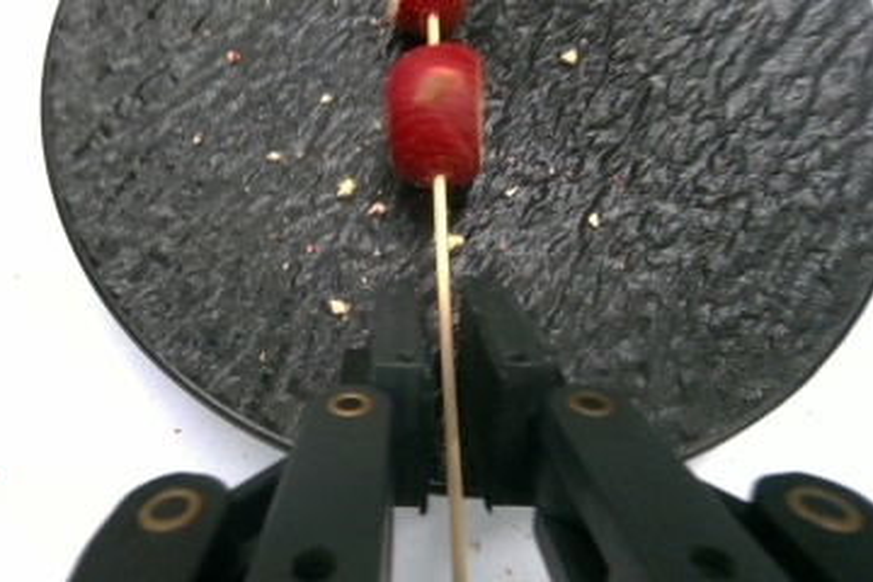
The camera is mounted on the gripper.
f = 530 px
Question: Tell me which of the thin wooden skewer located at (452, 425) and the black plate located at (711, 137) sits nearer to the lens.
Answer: The thin wooden skewer sits closer.

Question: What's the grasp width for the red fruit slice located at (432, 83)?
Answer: I'd say 1.8 centimetres.

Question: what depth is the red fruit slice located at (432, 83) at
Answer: The camera is 9.8 centimetres from the red fruit slice located at (432, 83).

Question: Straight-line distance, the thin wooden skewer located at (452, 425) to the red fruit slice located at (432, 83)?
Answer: approx 6.2 centimetres

